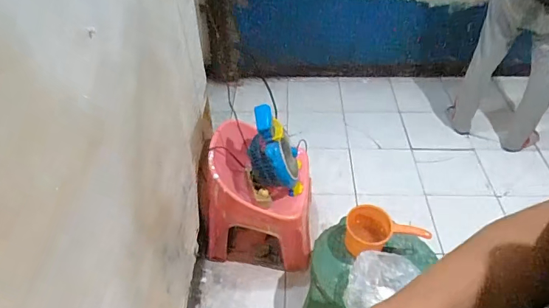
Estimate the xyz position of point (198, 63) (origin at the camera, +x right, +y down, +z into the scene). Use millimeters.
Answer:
(-240, -289, 1367)

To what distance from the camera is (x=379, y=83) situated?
2520mm

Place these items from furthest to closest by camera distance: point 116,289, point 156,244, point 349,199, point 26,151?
point 349,199, point 156,244, point 116,289, point 26,151

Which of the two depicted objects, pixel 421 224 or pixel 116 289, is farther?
pixel 421 224

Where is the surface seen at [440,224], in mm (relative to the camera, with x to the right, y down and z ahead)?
(719, 305, 1865)

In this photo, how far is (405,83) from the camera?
244.7cm

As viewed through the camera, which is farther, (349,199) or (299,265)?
(349,199)

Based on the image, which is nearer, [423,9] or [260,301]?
[260,301]

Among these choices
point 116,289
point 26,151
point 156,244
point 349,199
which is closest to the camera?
point 26,151

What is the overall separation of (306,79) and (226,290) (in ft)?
4.40

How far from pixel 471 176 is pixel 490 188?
0.09m

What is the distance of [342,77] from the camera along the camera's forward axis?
2.54 metres

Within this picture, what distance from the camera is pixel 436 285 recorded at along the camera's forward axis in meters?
0.34

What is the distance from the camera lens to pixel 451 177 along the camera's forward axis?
6.197 ft

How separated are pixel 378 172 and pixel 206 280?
0.87 meters

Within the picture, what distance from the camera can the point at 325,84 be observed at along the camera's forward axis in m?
2.51

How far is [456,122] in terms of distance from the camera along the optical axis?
2.28 metres

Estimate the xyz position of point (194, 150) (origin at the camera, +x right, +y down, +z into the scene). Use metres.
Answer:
(-0.237, -0.010, 1.279)

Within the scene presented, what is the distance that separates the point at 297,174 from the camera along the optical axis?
1438 millimetres

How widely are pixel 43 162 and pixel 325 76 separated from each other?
1.97m

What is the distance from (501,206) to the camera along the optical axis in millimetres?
1878

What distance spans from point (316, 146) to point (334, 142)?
0.295 ft

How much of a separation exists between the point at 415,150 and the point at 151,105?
141.2 cm
